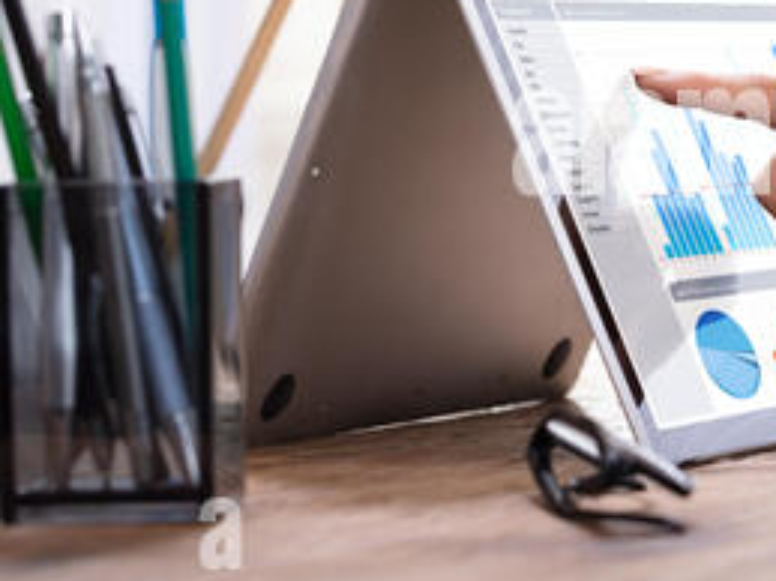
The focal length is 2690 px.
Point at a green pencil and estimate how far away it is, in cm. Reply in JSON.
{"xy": [181, 145], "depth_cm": 84.1}
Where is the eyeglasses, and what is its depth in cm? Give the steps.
Pixel: (597, 468)
Edge pixels: (528, 447), (690, 492)
Size in pixels = √((690 - 528)² + (492 - 447)²) = 168 px
Physical size ≈ 5.3 cm
Depth = focal length × physical size / size in pixels = 2690 × 5.3 / 168 = 84.9 cm
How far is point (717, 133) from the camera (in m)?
1.01
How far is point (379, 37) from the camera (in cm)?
92.9
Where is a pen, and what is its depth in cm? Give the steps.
Pixel: (139, 277)
Edge pixels: (88, 49), (190, 483)
Size in pixels = √((190 - 88)² + (483 - 49)²) = 446 px
Physical size ≈ 13.6 cm
Depth = focal length × physical size / size in pixels = 2690 × 13.6 / 446 = 82.0 cm
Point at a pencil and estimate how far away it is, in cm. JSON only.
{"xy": [262, 46], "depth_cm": 89.8}
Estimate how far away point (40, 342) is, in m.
0.81
